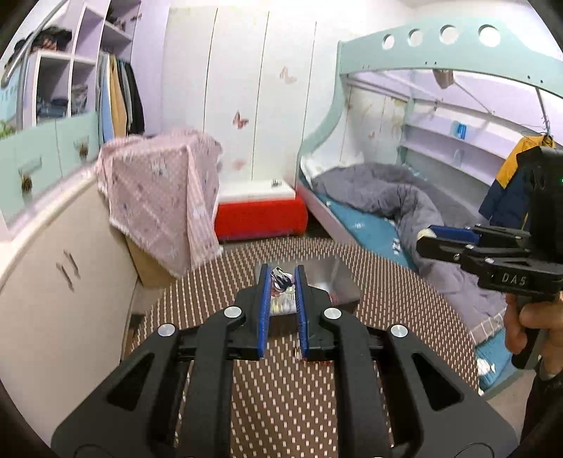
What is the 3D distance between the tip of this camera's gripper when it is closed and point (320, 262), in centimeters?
22.3

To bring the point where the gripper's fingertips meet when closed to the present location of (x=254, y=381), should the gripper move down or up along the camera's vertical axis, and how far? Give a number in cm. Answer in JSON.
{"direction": "down", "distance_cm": 17.0}

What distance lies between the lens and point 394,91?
5.328ft

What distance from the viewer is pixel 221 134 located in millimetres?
1514

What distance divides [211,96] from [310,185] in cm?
100.4

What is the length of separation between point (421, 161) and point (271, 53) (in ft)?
5.527

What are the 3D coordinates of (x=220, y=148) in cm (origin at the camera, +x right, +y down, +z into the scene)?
(-44.5, -49.6, 145.4)

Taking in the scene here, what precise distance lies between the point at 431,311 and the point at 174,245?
3.467 ft

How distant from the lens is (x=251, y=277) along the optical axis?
0.385m

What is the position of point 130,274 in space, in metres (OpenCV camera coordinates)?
(-0.869, 0.325, 0.988)

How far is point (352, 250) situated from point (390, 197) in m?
0.868

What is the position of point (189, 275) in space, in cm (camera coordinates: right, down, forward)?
(-17.5, 10.7, 37.1)

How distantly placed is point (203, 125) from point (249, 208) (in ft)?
2.338

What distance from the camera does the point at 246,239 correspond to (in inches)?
64.70

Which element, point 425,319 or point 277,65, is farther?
point 277,65

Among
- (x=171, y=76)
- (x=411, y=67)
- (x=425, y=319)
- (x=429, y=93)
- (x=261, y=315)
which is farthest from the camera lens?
(x=429, y=93)

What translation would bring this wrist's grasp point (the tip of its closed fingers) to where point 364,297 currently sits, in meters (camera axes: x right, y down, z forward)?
(0.147, 0.109, 0.224)

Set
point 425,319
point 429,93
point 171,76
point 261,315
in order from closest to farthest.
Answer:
point 261,315 → point 425,319 → point 171,76 → point 429,93

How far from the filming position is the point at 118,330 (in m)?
0.705

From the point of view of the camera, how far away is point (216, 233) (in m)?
1.485

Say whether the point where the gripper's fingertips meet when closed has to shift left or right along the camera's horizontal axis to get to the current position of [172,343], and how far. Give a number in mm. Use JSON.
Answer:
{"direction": "left", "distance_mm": 36}

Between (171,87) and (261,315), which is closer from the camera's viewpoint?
(261,315)

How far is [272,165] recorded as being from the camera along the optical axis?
175.4 centimetres

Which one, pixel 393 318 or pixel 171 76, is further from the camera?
pixel 171 76

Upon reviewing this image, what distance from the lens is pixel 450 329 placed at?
0.268 m

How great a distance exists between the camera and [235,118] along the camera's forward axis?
148.3cm

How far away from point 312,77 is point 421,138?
3.843 feet
